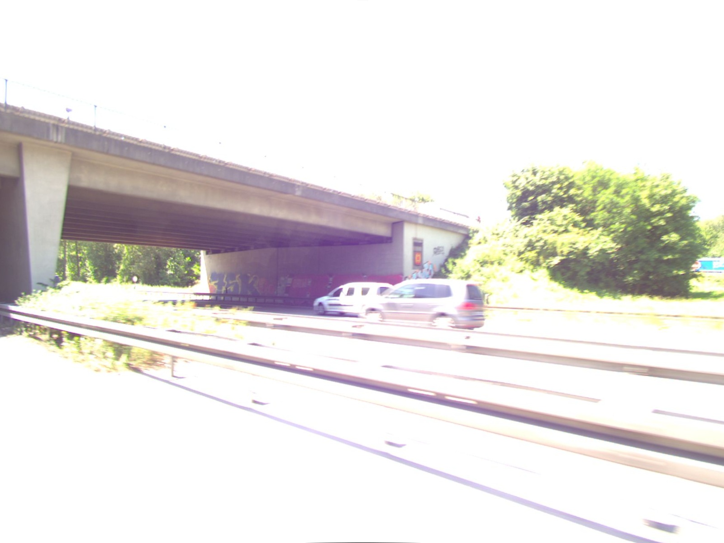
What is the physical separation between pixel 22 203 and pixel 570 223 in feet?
104

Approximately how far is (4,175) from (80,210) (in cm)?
731

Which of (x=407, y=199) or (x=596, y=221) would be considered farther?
(x=596, y=221)

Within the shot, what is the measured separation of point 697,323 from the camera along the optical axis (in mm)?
18207

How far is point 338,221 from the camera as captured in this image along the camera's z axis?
27565 millimetres

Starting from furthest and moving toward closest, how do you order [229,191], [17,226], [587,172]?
[587,172] → [229,191] → [17,226]

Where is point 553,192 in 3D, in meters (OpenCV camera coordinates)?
(15.02, -5.97, 35.20)

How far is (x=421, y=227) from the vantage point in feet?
109

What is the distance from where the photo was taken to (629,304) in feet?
65.1

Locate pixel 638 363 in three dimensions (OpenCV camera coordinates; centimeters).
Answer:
(273, 88, 444)

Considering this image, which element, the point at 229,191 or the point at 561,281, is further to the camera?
the point at 561,281

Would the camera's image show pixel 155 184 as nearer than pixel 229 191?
Yes

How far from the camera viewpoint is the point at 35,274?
48.9ft

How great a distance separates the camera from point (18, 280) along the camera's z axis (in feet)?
52.0

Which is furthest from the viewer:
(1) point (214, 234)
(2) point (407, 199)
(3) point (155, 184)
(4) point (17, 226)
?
(1) point (214, 234)

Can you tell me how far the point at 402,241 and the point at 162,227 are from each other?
53.2ft

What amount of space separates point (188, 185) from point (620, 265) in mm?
36082

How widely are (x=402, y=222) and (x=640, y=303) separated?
15.7 metres

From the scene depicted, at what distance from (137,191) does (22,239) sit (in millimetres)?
4287

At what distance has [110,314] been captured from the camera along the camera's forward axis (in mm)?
8544

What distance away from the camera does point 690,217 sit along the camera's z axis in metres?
35.7

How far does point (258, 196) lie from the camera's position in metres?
22.7

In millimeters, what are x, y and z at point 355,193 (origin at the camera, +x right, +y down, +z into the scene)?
(-394, -4550, 27107)
